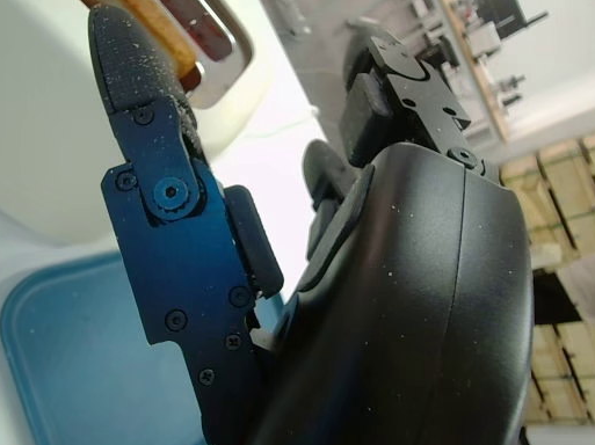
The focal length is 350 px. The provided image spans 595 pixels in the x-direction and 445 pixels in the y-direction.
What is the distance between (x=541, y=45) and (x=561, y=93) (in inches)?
14.96

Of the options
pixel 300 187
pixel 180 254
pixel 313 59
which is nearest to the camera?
pixel 180 254

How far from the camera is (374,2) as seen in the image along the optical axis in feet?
8.871

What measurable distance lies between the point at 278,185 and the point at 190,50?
1.013 feet

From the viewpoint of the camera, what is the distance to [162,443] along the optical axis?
9.54 inches

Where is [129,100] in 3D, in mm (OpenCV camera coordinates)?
(-35, -26, 72)

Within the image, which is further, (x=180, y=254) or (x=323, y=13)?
(x=323, y=13)

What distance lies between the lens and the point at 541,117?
2.630m

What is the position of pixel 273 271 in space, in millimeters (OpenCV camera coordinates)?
(-5, 11, 75)

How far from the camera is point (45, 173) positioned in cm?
18.0

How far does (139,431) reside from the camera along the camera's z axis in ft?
0.769

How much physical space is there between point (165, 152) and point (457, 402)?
0.229 ft

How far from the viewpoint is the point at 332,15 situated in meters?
2.579

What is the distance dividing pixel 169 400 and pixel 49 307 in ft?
0.357

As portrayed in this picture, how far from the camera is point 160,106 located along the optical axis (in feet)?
0.239

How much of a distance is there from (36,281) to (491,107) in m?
2.985

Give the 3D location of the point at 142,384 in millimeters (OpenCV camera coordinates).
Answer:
(-112, 117, 246)

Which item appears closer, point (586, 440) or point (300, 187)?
point (300, 187)

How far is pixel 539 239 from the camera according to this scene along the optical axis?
2.472 metres

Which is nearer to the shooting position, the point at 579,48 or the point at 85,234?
the point at 85,234

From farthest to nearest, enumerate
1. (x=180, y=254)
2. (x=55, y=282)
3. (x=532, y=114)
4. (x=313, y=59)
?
1. (x=532, y=114)
2. (x=313, y=59)
3. (x=55, y=282)
4. (x=180, y=254)

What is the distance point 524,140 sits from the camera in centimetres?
259.9

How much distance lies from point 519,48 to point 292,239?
3091 mm
